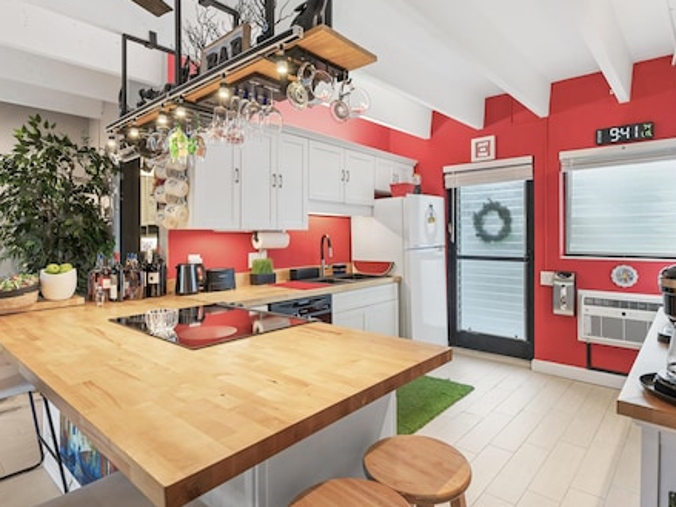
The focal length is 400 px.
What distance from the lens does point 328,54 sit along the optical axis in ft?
5.06

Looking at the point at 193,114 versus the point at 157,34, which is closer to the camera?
the point at 193,114

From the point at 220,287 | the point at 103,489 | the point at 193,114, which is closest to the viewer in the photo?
the point at 103,489

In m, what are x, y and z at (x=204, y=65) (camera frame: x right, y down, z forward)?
(-0.61, -0.87, 1.84)

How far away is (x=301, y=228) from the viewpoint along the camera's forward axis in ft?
12.4

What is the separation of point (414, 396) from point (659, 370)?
2.29 metres

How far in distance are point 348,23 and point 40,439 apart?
307 centimetres

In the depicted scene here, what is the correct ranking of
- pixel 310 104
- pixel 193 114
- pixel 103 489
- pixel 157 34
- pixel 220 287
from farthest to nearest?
pixel 220 287, pixel 157 34, pixel 193 114, pixel 310 104, pixel 103 489

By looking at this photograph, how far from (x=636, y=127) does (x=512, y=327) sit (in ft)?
7.30

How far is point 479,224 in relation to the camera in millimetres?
4518

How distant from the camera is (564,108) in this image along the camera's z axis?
12.2ft

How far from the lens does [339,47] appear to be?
148 centimetres

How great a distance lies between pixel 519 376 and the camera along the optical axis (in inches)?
150

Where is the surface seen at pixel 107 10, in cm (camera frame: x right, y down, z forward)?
(-133, -141, 233)

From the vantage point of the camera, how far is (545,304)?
395cm

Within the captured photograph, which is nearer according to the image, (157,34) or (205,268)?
(157,34)

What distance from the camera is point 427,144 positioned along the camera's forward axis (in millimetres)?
4727

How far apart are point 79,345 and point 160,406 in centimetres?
81

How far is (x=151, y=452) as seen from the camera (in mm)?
814

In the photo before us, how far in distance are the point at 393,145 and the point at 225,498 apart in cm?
444

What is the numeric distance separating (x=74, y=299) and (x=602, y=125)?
4.43 meters

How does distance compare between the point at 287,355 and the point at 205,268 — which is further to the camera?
the point at 205,268

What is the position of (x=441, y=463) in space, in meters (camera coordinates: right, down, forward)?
(0.32, 0.64, 1.23)
